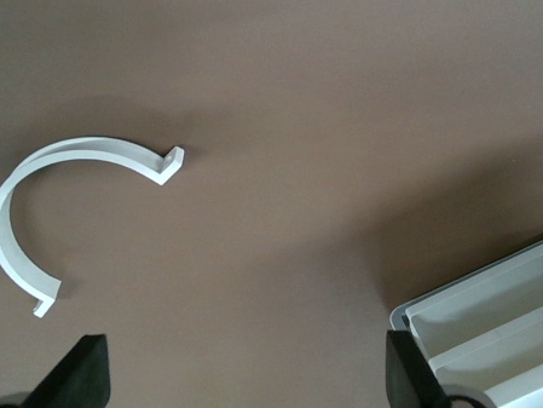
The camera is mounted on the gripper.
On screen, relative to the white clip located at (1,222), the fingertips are lower.
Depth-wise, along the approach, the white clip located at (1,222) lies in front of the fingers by 20.5 cm.
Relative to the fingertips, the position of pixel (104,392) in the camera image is lower.
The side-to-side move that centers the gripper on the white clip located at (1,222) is 21.0 cm left.
